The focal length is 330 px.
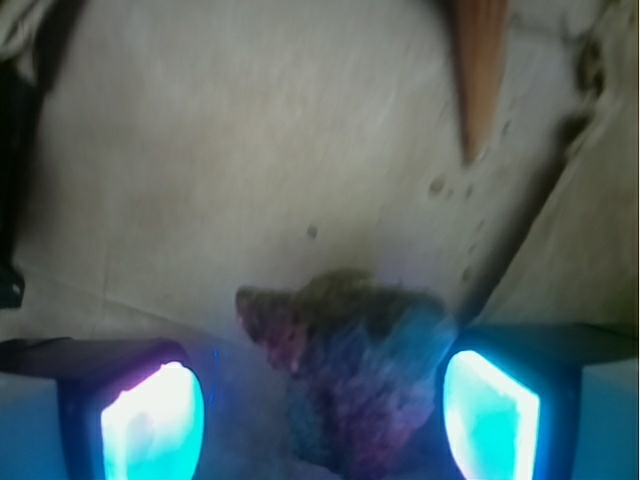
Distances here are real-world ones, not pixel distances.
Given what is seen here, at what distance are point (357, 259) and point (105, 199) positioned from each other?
0.177 feet

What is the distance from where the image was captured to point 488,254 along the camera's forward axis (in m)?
0.065

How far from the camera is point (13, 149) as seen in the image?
0.215 feet

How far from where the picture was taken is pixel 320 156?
2.54 inches

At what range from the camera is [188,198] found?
0.220 feet

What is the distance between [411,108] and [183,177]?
0.154ft

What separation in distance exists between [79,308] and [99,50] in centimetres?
5.5

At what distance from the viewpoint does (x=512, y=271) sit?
0.207 ft

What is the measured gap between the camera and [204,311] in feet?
0.231

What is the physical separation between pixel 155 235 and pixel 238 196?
0.064 ft

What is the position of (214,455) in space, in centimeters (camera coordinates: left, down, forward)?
(2.1, 4.9, 7.4)

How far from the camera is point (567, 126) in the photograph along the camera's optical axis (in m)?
0.060

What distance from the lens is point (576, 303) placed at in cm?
6.3

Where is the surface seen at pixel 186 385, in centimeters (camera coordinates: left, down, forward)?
(2.5, 3.0, 6.9)

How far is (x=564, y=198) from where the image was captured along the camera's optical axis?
0.060 meters

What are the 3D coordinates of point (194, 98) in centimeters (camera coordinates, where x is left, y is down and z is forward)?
(2.2, -2.9, 6.4)

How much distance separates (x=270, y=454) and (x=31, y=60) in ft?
0.324

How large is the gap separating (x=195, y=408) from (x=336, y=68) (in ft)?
0.250
